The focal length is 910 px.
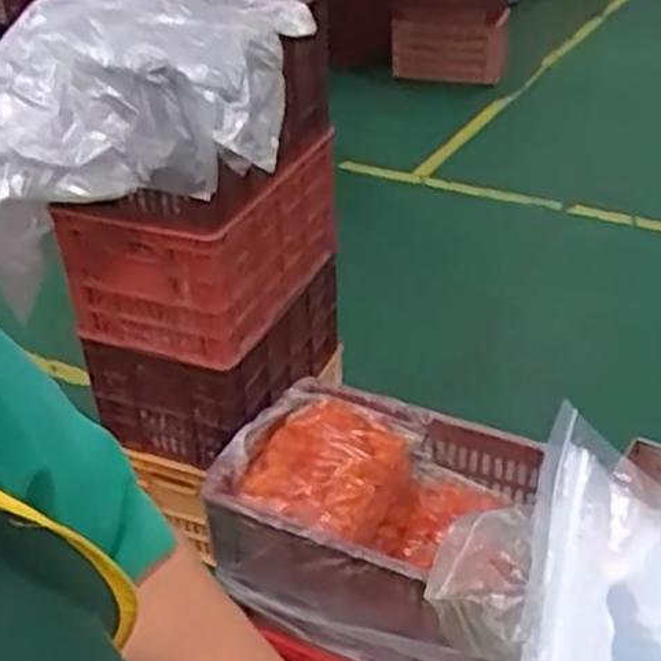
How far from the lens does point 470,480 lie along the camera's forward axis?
132.4 centimetres

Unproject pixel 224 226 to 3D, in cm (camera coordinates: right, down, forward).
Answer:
(-15.1, -14.9, 132.0)

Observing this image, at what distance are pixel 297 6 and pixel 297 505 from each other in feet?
2.354

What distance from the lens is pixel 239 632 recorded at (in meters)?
0.366

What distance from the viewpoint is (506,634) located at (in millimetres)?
535

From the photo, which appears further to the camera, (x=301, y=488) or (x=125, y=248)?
(x=125, y=248)

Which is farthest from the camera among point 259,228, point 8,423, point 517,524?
point 259,228

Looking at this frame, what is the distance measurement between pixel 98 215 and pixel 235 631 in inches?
42.15

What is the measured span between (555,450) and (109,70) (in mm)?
817

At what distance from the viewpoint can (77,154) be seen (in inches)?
47.09

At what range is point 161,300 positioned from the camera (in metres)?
1.393

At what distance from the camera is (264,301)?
1500 millimetres

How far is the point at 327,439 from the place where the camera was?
4.252 feet

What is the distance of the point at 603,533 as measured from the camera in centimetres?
60.4

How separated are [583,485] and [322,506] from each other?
64.2 centimetres

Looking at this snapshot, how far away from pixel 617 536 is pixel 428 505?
71.9 centimetres

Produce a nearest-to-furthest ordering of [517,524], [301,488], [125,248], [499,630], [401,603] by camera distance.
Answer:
[499,630] → [517,524] → [401,603] → [301,488] → [125,248]

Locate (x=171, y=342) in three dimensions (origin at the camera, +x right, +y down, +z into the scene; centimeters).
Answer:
(-24.9, 2.0, 143.5)

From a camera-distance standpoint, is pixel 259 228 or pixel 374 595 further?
pixel 259 228

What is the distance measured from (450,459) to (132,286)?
544 mm

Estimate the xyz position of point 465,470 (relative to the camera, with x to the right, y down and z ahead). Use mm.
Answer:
(198, 206, 1326)

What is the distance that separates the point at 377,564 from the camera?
3.652ft

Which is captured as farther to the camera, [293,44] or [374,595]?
[293,44]
